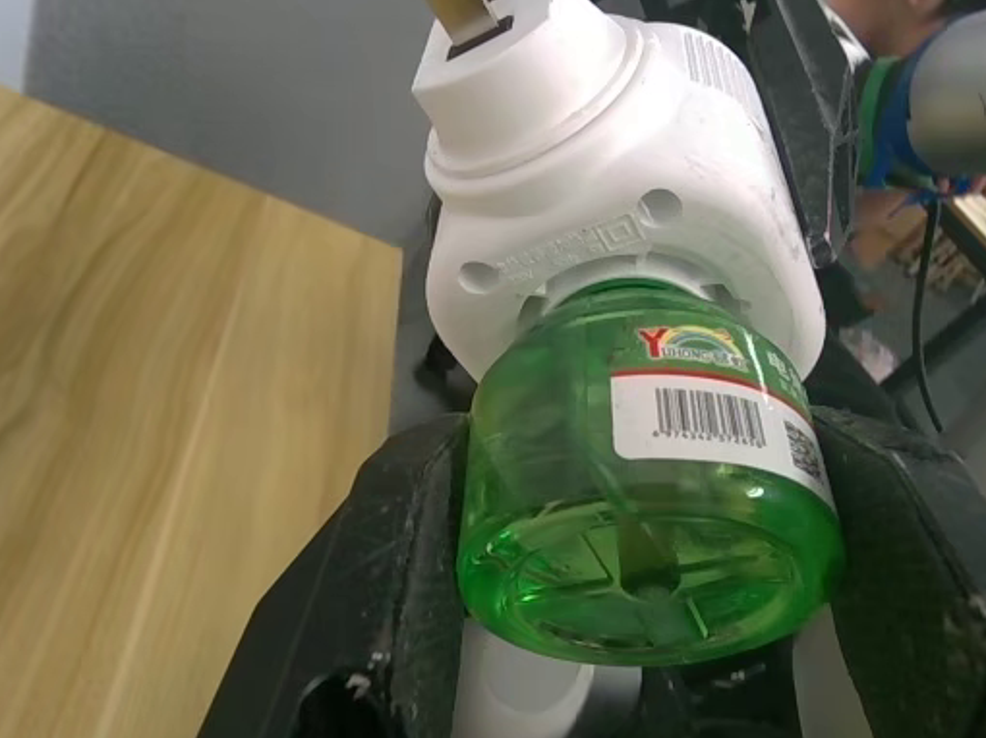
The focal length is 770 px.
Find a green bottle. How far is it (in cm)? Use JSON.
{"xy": [638, 518], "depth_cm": 7.1}
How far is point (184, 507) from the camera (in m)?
0.339
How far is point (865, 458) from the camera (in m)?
0.076
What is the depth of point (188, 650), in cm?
30.2
